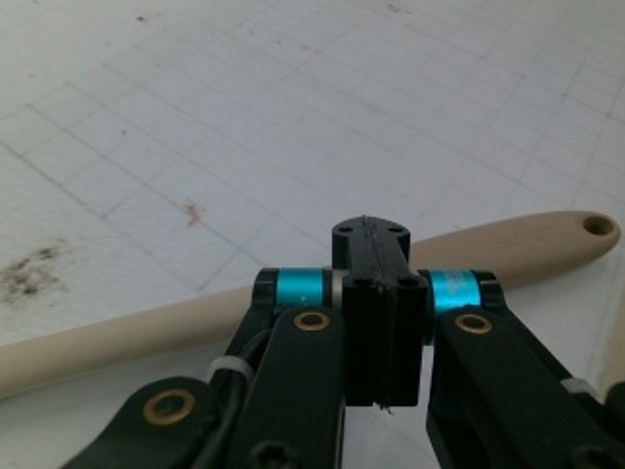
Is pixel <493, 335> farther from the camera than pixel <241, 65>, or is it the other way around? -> Pixel <241, 65>.
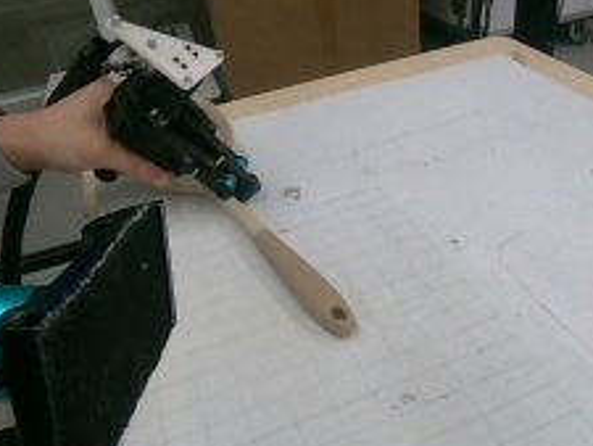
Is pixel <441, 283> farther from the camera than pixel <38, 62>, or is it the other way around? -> Pixel <38, 62>.
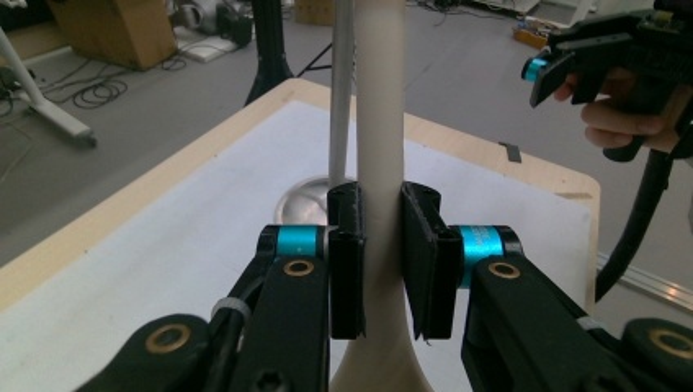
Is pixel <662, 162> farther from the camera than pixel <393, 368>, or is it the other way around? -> Pixel <662, 162>.
